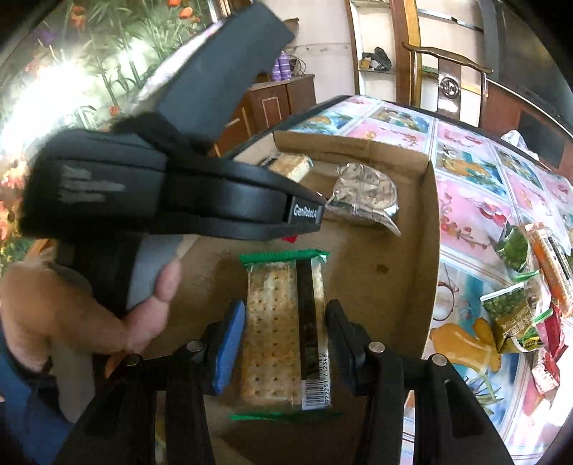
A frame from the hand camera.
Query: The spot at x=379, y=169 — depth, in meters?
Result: 0.228 meters
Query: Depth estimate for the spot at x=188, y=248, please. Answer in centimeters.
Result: 19.8 centimeters
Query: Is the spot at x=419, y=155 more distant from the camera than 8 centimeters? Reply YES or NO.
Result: YES
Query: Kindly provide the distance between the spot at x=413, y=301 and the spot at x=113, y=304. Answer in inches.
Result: 6.3 inches
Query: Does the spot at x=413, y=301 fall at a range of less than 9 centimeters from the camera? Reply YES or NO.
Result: NO
